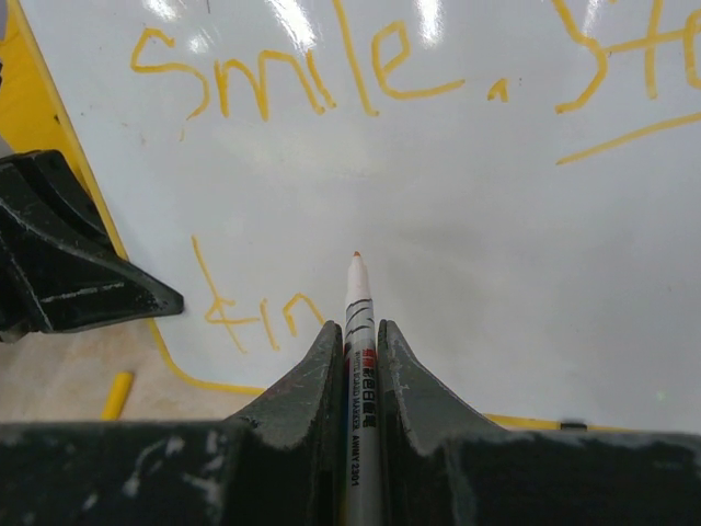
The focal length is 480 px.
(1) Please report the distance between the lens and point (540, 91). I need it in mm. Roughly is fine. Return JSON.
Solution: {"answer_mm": 171}
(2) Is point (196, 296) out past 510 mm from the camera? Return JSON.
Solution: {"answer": false}
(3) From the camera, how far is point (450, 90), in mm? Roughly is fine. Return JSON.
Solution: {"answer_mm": 181}
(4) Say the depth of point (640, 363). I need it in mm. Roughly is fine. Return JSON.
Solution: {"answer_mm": 212}
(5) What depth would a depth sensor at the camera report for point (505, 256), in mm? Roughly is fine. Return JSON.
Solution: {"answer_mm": 208}
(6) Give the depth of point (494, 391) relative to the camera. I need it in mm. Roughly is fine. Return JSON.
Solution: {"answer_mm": 247}
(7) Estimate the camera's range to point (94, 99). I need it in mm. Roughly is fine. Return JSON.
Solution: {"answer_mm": 237}
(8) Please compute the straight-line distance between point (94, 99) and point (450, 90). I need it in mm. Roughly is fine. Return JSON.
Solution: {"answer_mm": 173}
